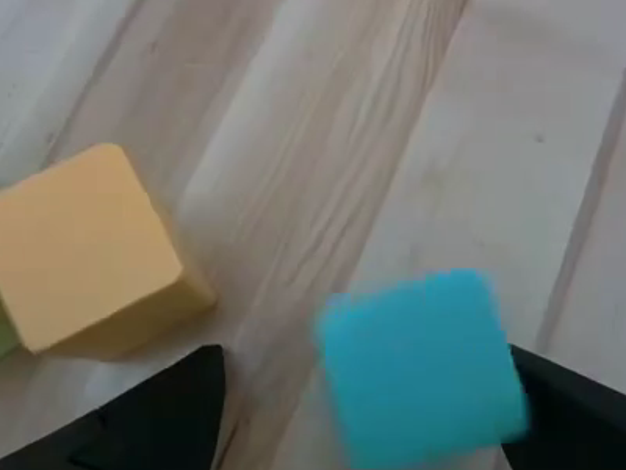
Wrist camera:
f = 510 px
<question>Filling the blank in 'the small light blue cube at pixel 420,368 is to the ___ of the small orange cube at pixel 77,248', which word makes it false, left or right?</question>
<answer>left</answer>
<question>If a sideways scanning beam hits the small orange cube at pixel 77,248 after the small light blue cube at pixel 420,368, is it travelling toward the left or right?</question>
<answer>left</answer>
